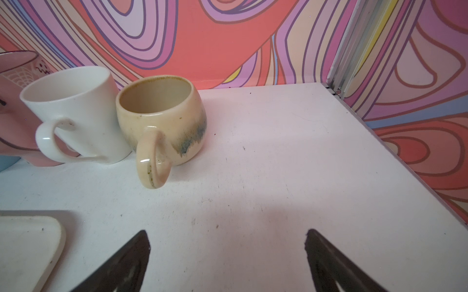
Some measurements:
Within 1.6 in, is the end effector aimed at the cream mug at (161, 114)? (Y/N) N
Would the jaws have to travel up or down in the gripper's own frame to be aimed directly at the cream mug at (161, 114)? up
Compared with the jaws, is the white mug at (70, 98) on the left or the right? left
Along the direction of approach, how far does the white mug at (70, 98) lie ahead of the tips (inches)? approx. 3.7 in
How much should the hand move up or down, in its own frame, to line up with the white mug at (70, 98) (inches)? 2.2 in up
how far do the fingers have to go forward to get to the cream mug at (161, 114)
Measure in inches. approx. 3.6 in
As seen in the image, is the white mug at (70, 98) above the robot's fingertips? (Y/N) Y
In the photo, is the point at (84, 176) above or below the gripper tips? above
